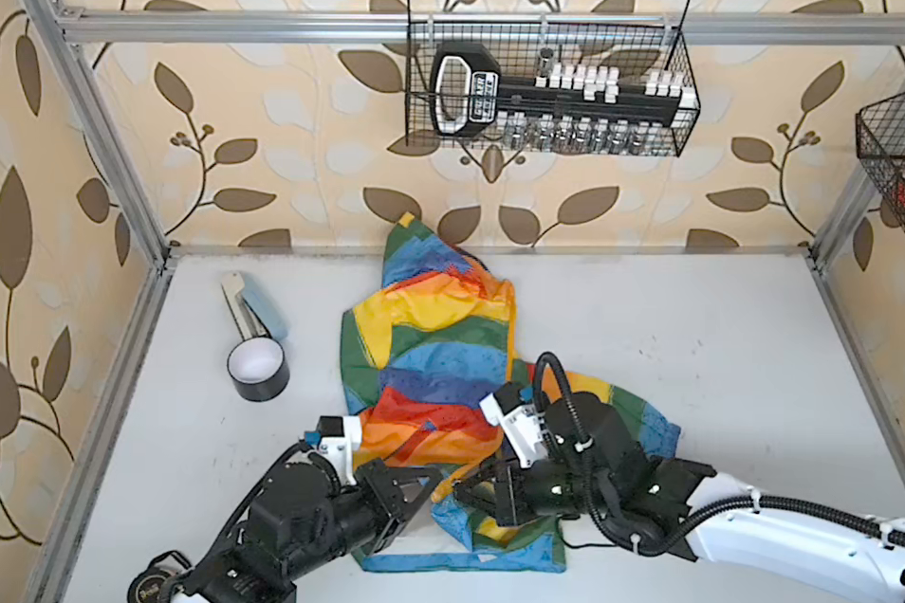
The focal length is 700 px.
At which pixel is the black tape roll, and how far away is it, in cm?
(257, 367), 107.7 cm
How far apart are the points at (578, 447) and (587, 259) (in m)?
0.651
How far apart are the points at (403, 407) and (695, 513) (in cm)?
48.0
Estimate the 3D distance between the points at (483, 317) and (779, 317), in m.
0.494
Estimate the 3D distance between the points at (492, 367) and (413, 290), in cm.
17.9
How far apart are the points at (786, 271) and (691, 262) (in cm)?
16.2
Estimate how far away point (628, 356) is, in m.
1.096
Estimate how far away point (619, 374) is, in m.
1.063
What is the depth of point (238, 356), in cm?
105.2
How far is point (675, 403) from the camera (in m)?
1.033
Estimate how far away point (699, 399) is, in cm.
103.9
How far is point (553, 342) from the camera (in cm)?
110.3
